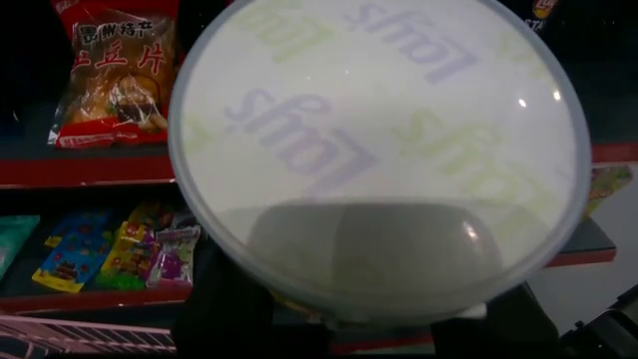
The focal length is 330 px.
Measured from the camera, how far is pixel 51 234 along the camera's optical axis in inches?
30.84

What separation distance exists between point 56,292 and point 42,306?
50 millimetres

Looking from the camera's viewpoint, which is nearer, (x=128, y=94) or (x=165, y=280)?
(x=128, y=94)

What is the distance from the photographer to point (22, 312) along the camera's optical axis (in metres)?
0.70

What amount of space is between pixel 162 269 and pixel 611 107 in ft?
3.28

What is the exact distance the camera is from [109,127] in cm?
45.4

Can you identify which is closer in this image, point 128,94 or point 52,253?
point 128,94

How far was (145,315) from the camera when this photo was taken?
28.92 inches

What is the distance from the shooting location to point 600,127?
58.6cm

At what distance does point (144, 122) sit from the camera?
458 millimetres

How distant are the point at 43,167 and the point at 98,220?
432 mm

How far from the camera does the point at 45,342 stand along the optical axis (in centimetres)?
56.3

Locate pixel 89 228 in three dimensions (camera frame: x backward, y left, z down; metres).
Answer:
(-0.797, 0.571, 0.112)

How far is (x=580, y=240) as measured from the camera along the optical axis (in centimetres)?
88.0

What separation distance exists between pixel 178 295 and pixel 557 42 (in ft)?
3.44

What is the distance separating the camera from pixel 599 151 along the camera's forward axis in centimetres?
55.2

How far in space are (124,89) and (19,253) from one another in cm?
60.0

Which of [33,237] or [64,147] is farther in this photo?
[33,237]

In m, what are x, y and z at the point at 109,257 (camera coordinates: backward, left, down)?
(-0.750, 0.490, 0.173)

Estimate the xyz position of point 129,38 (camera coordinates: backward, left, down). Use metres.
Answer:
(-0.479, 0.283, -0.216)

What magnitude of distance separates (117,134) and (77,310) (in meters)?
0.52
